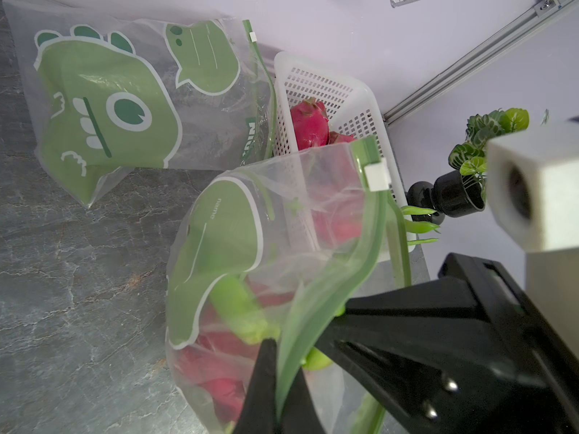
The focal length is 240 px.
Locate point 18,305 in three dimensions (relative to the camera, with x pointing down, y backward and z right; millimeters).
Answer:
(86, -231, -280)

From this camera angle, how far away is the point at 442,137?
0.711m

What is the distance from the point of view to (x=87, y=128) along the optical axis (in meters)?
0.225

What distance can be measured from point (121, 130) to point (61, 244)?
0.145 metres

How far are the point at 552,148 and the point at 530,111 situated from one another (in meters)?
0.728

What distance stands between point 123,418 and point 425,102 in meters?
0.919

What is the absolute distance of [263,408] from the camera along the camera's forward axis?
2.55 inches

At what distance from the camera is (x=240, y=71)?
351 millimetres

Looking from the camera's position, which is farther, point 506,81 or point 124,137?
point 506,81

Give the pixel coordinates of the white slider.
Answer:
(376, 176)

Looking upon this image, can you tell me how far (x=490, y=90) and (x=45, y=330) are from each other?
93.3cm

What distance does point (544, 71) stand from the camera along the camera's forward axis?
56.5 cm

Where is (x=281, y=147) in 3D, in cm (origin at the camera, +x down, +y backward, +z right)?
(-10.8, -40.2, -1.4)

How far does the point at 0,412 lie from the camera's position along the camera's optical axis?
20.9 centimetres

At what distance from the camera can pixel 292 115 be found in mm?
421

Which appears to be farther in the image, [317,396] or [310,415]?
[317,396]

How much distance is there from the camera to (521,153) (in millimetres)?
65

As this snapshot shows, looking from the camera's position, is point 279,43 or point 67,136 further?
point 279,43
